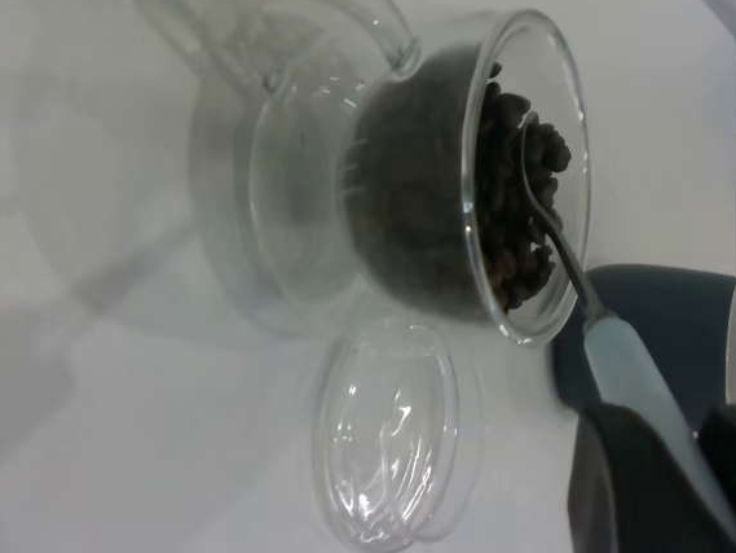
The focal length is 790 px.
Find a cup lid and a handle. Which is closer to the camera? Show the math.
Cup lid: pixel (397, 440), depth ≈ 31.1 cm
Handle: pixel (625, 376), depth ≈ 14.0 cm
Compare the depths: 14.0 < 31.1
Closer to the camera: handle
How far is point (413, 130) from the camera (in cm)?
20.5
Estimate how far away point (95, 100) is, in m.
0.196
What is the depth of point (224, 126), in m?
0.231
